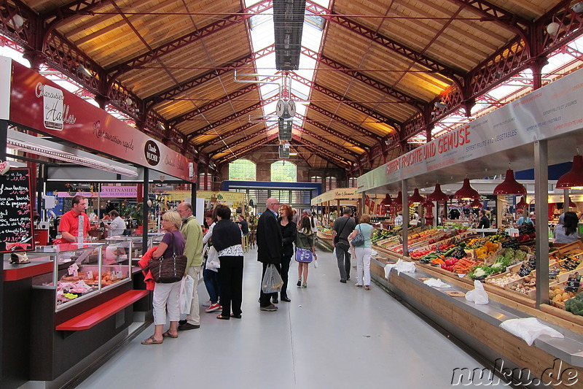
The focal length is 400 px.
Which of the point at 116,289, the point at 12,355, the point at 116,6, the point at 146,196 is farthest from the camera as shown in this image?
the point at 116,6

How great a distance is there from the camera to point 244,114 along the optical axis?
23.7 metres

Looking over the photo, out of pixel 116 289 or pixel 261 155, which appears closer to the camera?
pixel 116 289

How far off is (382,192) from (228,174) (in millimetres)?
25013

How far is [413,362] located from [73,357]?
2996 mm

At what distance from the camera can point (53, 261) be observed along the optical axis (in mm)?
3133

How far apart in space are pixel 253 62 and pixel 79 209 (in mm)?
13609

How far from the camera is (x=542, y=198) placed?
337 cm

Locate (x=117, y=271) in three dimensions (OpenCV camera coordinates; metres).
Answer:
(-1.95, 0.87, 4.46)

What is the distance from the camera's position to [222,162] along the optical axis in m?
35.0

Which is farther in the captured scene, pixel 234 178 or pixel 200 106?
pixel 234 178

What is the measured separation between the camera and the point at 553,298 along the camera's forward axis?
3.43 metres

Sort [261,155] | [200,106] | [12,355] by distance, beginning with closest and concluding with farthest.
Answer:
[12,355], [200,106], [261,155]

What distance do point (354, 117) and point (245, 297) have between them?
17.1 metres

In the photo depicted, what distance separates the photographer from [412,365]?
12.1 feet

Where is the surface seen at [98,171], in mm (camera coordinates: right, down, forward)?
(-3168, -370, 6508)

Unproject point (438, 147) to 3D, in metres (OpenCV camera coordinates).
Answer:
(2.08, -0.66, 5.63)

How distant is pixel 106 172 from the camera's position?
6.39 m

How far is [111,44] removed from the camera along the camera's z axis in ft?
38.3

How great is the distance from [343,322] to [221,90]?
15.9 m

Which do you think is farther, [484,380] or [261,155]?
[261,155]

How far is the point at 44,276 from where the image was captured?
3.10 m

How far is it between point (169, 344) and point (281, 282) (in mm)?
1909
